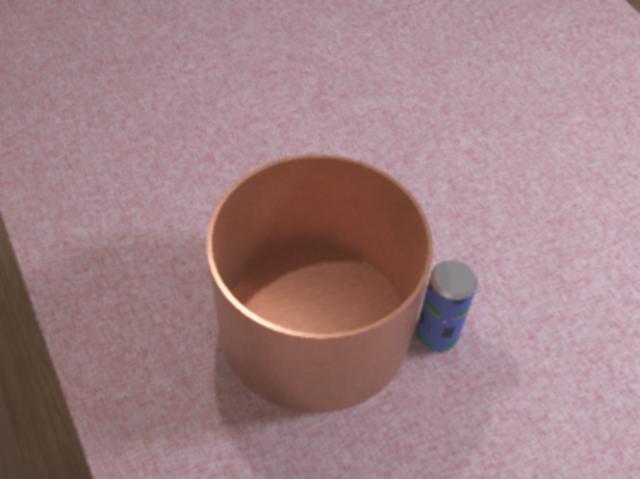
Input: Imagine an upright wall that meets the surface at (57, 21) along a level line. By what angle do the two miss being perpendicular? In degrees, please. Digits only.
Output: 0
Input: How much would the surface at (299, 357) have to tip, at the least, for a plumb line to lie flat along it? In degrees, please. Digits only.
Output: 0
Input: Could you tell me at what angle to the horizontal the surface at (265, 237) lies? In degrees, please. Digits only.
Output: 90
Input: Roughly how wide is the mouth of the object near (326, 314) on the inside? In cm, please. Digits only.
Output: 23.3
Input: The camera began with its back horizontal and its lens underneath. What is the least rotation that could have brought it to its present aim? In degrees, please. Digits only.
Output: 36
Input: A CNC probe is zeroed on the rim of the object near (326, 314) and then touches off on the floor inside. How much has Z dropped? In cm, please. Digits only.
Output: 18.1
